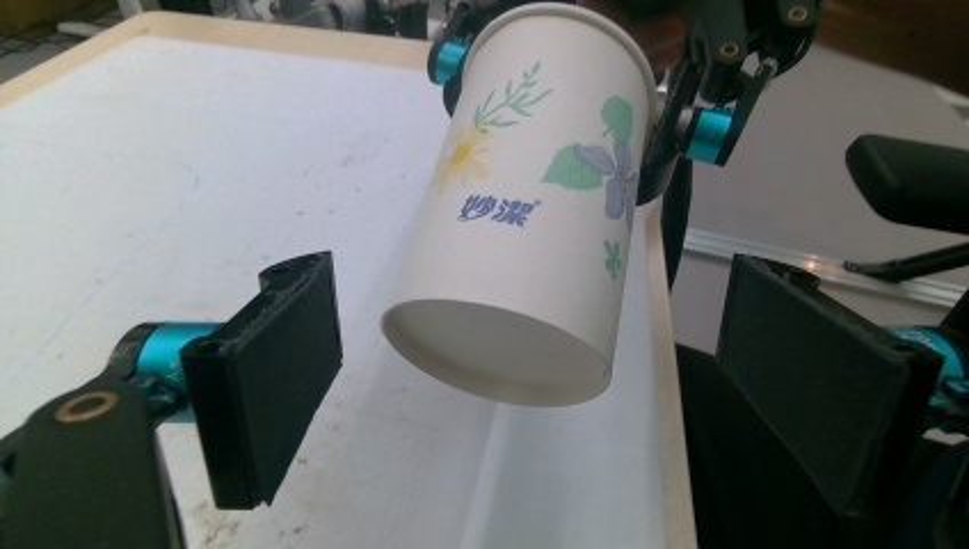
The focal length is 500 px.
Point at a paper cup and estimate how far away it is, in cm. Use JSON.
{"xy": [503, 314], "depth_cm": 9.8}
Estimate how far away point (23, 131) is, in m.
0.37
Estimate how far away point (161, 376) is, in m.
0.07
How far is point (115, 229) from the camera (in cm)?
30.3
